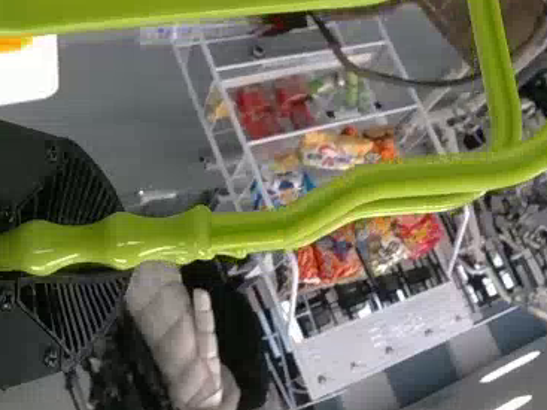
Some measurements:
Q: In this picture, how far from the camera is the surface at <109, 155> in m? Leave out the unit.
A: 3.04
Q: how far away is the surface at <82, 407> from the camera in this shot
(Unit: m) Leave out the unit.
A: 3.64
Q: Which lies at the greater depth: the surface at <119, 85> or the surface at <358, 240>?
A: surface at <119, 85>
Q: Give the depth of the surface at <257, 391> relative to the camera. (Unit: m) Leave out the unit.
A: 3.56
